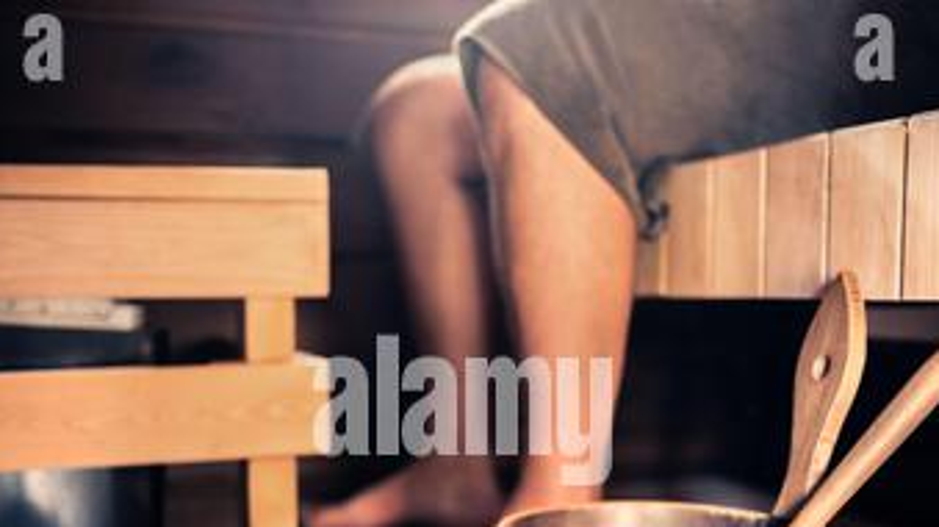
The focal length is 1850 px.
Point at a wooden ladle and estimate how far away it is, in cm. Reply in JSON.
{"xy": [824, 389], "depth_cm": 144.1}
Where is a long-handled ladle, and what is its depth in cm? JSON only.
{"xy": [876, 445], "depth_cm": 139.4}
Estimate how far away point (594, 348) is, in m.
1.83
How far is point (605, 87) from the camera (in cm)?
183.0
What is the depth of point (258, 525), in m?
1.77
